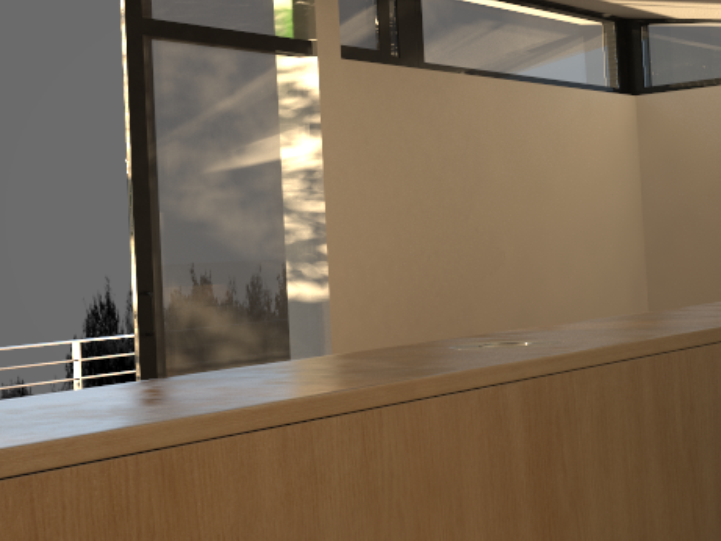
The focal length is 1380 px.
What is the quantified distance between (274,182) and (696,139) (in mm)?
3295

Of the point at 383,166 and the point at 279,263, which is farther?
the point at 383,166

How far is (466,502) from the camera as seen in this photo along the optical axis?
1.40 m

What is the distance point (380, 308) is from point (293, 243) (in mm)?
628

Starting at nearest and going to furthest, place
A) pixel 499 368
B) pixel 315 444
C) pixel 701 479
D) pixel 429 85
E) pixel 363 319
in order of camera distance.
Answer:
pixel 315 444, pixel 499 368, pixel 701 479, pixel 363 319, pixel 429 85

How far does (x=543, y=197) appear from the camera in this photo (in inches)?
294

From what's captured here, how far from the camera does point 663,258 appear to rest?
27.2 ft

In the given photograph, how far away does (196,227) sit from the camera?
5463mm

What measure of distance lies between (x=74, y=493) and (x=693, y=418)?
102 centimetres

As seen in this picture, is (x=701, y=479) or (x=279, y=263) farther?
(x=279, y=263)

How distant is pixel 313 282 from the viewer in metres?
6.01

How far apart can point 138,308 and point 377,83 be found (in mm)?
1779

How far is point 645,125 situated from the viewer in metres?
8.31

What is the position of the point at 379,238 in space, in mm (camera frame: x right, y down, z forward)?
(86, -148, 6326)

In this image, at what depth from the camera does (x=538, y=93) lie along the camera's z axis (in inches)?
294

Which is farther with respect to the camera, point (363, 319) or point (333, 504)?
point (363, 319)

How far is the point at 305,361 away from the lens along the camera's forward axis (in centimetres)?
163

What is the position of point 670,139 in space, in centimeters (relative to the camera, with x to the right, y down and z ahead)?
(185, -78, 821)

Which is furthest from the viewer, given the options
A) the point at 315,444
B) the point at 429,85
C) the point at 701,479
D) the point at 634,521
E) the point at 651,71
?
the point at 651,71

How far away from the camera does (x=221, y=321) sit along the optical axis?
5.56 meters

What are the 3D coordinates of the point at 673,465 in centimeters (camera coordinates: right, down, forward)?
(39, 24, 176)

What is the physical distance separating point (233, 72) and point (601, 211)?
303cm

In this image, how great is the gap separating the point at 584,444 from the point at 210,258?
4.03m
